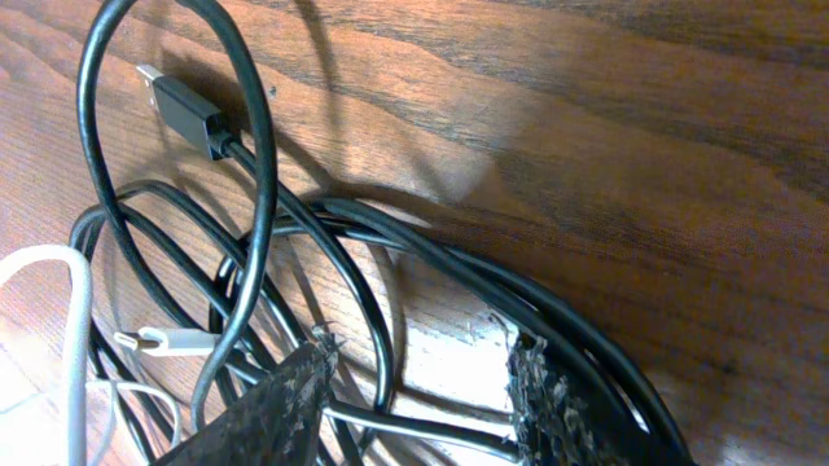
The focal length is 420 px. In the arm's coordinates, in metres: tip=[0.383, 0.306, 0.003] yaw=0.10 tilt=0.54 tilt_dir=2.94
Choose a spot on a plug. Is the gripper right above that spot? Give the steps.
Plug: pixel (194, 117)
Going straight down, the gripper lands at: (439, 353)
Gap right in the image ≈ -0.072 m
Gap up in the image ≈ 0.058 m
Image right, in the arm's axes = (cos(yaw), sin(yaw)) = (cos(0.10), sin(0.10)) = (0.995, 0.100)
Image up, in the arm's axes = (-sin(yaw), cos(yaw)) = (-0.100, 0.995)
Move = gap right × image right + gap up × image up = -0.072 × (0.995, 0.100) + 0.058 × (-0.100, 0.995) = (-0.077, 0.051) m
Goal = tip + move = (0.383, 0.306) + (-0.077, 0.051) = (0.306, 0.357) m
Length of the move = √((-0.077)² + 0.051²) = 0.092 m
Lined up (within 0.02 m)? 0.092 ≥ 0.02, so no
